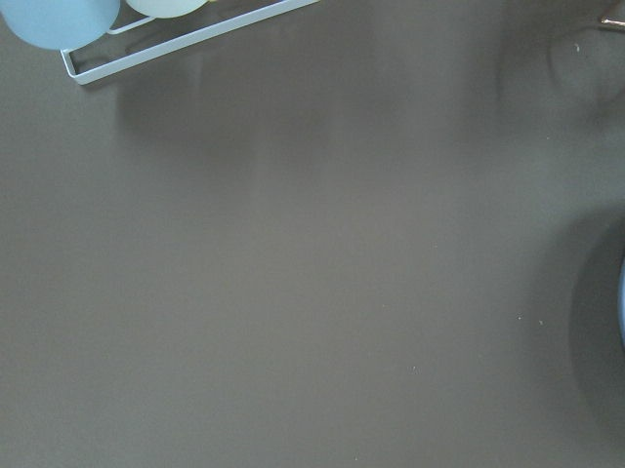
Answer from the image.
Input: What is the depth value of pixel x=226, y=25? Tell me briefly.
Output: Looking through the camera, pixel x=226, y=25 is about 38.3 cm away.
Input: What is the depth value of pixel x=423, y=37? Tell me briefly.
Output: Looking through the camera, pixel x=423, y=37 is about 39.4 cm away.
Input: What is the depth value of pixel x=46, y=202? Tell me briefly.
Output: Looking through the camera, pixel x=46, y=202 is about 37.4 cm away.
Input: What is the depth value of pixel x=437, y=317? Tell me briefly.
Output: Looking through the camera, pixel x=437, y=317 is about 37.1 cm away.
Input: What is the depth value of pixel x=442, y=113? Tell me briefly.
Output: Looking through the camera, pixel x=442, y=113 is about 38.8 cm away.
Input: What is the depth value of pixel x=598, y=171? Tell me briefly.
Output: Looking through the camera, pixel x=598, y=171 is about 38.6 cm away.
